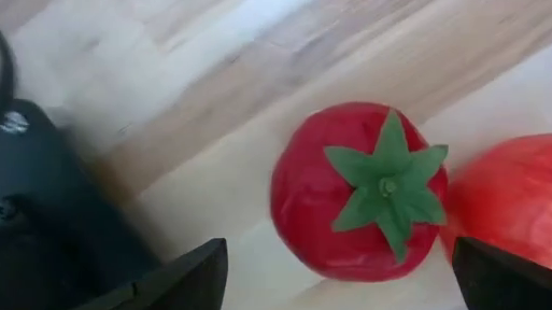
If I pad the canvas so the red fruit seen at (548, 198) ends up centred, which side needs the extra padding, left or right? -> right
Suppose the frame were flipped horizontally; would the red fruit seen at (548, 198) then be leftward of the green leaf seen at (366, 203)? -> yes
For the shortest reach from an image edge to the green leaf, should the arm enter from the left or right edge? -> right
